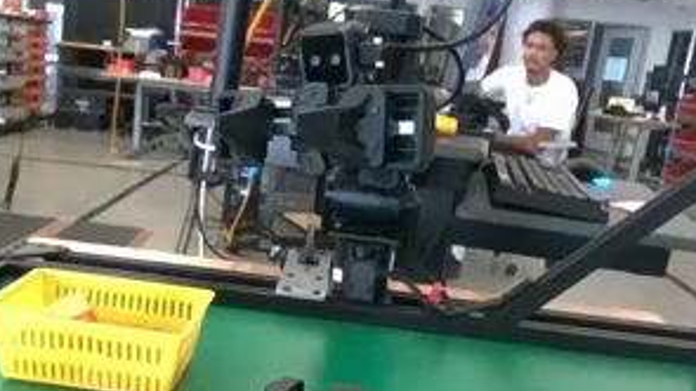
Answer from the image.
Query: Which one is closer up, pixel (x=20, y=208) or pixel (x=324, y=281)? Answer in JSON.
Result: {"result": "pixel (x=324, y=281)"}
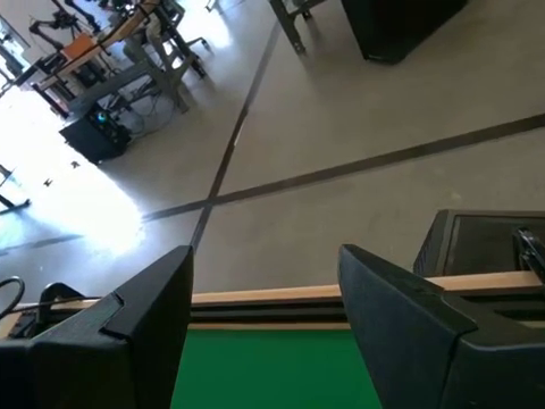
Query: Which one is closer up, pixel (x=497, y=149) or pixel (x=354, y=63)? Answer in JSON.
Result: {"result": "pixel (x=497, y=149)"}
